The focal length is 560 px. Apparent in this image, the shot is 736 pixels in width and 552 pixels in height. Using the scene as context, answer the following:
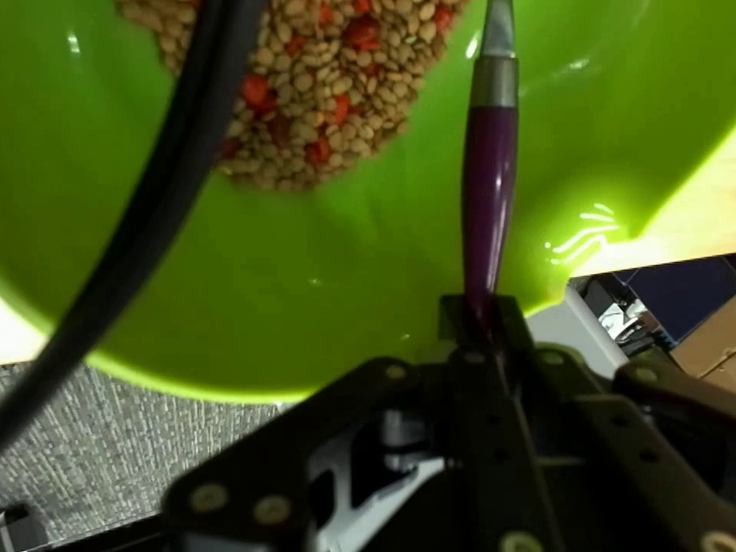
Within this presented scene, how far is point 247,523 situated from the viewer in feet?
0.274

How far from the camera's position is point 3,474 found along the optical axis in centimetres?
226.5

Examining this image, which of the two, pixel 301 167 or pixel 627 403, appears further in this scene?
pixel 301 167

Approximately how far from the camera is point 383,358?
12.5 cm

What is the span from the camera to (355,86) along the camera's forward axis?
0.678 ft

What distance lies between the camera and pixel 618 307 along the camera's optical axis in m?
2.613

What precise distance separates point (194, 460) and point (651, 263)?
292.7cm

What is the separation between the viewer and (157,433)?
256.3cm

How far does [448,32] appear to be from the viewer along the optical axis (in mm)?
208

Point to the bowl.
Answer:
(289,284)

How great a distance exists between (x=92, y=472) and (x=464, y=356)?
2924 millimetres

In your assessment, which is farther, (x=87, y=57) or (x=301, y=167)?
(x=301, y=167)

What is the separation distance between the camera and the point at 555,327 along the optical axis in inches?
72.80

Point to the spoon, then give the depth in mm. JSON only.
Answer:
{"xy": [491, 176], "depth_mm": 152}

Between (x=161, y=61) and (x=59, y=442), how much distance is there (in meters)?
2.494

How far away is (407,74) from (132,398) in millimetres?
2286

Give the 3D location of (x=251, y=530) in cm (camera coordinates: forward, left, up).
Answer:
(8.4, 1.7, -3.8)

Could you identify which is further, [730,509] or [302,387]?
[302,387]

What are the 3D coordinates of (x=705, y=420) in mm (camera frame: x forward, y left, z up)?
(105, -64, -27)

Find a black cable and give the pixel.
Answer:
[151,215]
